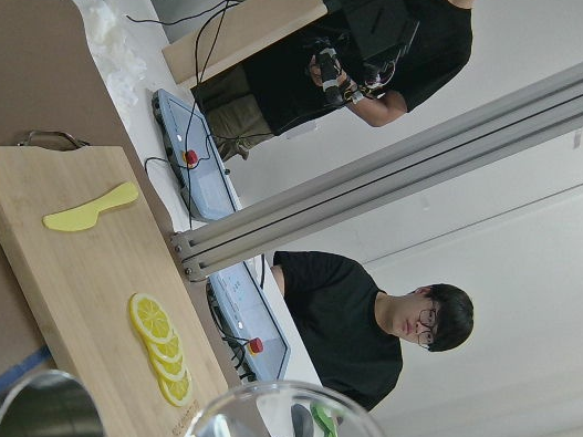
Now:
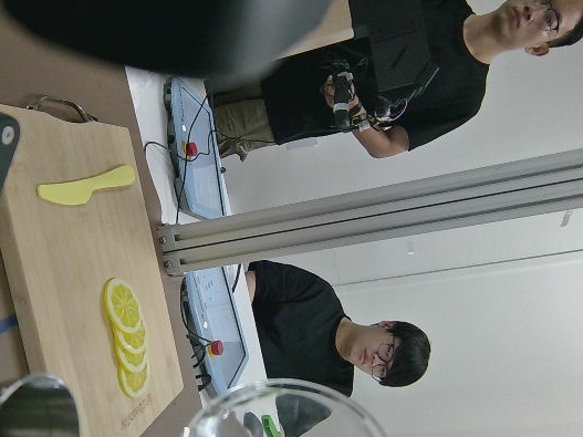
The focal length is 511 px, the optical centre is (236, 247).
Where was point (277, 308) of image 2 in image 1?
[309, 296]
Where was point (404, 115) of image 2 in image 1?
[395, 78]
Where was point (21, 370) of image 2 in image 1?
hidden
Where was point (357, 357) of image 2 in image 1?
[401, 329]
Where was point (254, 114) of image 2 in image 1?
[247, 111]
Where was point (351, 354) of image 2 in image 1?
[393, 327]
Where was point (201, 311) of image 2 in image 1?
[233, 312]
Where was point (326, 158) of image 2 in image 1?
[329, 139]
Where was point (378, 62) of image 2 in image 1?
[357, 31]
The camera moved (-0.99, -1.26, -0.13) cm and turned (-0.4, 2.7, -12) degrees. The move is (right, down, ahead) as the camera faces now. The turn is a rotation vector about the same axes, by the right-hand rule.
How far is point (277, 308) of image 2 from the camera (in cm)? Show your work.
In image 1: (309, 296)
Lens distortion: small
With the camera's turn undone = (309, 296) rotated by (0.4, -2.7, 12) degrees = (273, 304)
Shift in x = 273 - 277 = -4 px, too small to triangulate
Depth ≈ 161.6 cm
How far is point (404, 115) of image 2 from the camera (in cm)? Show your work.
In image 1: (395, 78)
Lens distortion: small
With the camera's turn undone = (395, 78) rotated by (0.4, -2.7, 12) degrees = (401, 110)
Shift in y = 110 - 115 = -5 px, too small to triangulate
Depth ≈ 160.7 cm
